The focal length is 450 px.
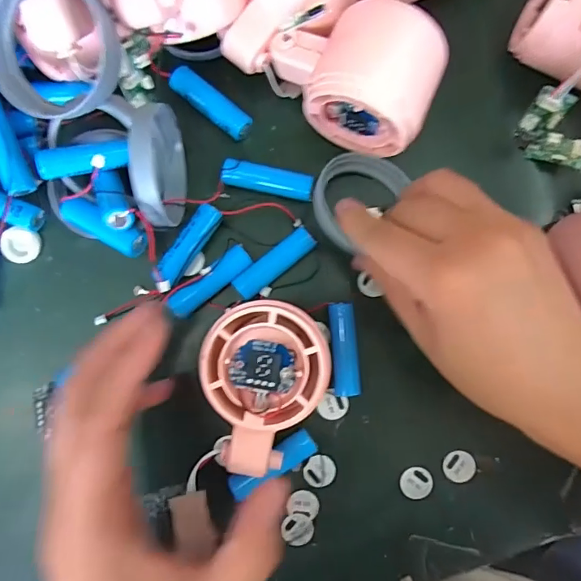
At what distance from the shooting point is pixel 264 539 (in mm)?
168

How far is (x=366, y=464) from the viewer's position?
0.808 ft

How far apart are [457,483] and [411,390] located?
0.055 m

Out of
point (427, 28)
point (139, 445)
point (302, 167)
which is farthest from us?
point (302, 167)

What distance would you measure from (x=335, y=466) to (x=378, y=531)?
4.2 cm

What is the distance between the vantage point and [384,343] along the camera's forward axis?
0.824 ft

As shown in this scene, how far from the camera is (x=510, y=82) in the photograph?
0.259 m

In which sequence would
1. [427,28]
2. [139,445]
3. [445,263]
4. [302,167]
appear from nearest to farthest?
[445,263]
[427,28]
[139,445]
[302,167]

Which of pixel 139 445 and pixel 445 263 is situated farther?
pixel 139 445

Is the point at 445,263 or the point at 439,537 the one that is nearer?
the point at 445,263

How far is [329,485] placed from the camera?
0.804ft

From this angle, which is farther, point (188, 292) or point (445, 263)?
point (188, 292)

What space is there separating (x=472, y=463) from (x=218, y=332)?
0.515ft

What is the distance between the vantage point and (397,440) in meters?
0.247

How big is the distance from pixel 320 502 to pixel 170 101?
234mm

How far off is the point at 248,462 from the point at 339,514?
0.069m

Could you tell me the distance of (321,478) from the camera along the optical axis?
245 mm

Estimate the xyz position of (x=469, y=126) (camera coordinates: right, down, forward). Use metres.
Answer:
(0.108, -0.099, 0.273)

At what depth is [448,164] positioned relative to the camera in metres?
0.281

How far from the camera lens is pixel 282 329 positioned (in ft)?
0.657

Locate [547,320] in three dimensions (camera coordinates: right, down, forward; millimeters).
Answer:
(97, 11, 171)

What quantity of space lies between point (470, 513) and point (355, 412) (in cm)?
8.1

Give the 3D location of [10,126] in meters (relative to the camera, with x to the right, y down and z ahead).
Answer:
(-0.143, -0.084, 0.233)
